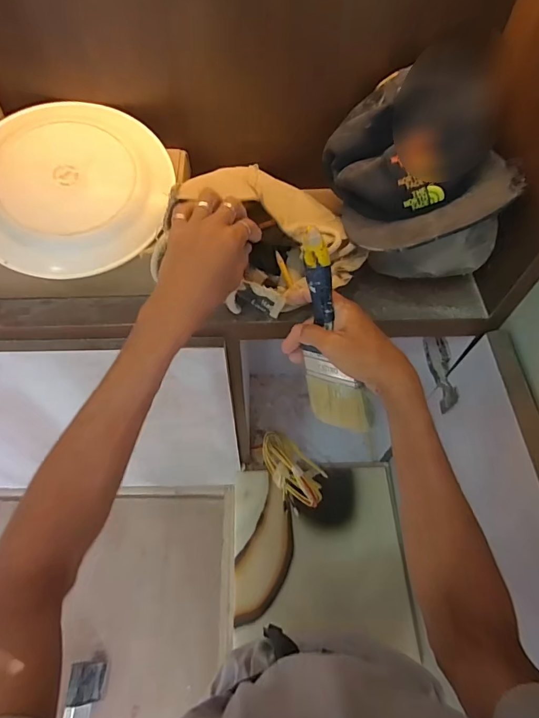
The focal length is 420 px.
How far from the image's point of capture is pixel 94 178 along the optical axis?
0.456 metres

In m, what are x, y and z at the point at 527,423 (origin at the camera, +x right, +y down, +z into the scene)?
(0.276, 0.068, 0.457)

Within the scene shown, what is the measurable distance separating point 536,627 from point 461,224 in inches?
16.10

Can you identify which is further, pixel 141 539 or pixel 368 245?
pixel 141 539

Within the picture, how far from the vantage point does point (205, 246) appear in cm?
37.5

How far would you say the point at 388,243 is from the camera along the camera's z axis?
425 mm

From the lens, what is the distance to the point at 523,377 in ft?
1.559

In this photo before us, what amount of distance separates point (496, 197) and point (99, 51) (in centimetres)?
47.1

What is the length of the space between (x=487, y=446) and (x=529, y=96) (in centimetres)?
38.9

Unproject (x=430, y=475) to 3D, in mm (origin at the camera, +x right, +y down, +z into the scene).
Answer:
(143, 102, 380)

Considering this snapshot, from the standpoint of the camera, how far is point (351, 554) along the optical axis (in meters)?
0.974

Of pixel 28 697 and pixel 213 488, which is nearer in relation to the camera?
pixel 28 697

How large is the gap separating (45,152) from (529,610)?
2.358 feet

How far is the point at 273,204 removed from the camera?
19.40 inches

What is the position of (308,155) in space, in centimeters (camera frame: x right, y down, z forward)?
(5.3, -28.4, 56.3)

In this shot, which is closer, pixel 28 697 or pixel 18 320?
pixel 28 697

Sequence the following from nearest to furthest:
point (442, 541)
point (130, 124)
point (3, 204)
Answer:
point (442, 541) < point (3, 204) < point (130, 124)

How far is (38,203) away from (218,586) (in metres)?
0.928

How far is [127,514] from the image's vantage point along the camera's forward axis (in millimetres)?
1041

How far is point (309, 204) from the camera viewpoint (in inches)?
20.48

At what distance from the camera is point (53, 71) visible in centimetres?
46.9

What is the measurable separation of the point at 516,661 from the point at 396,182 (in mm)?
437

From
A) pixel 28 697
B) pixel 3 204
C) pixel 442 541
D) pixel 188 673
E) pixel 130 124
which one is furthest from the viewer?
pixel 188 673
